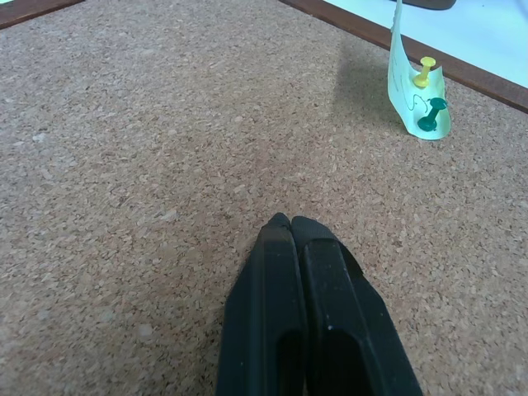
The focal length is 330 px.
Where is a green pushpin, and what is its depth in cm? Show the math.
Location: (426, 123)
Edge pixels: (424, 129), (441, 99)
Size in the image = sqrt((441 - 424)**2 + (129 - 99)**2) = 34 px
Actual size ~ 1.4 cm
Depth = focal length * actual size / size in the image = 330 * 1.4 / 34 = 13.6 cm
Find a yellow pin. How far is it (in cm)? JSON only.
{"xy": [427, 62], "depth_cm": 15.0}
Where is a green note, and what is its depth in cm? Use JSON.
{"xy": [409, 99], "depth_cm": 15.1}
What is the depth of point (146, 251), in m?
0.098
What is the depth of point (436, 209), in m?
0.117
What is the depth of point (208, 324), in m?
0.087
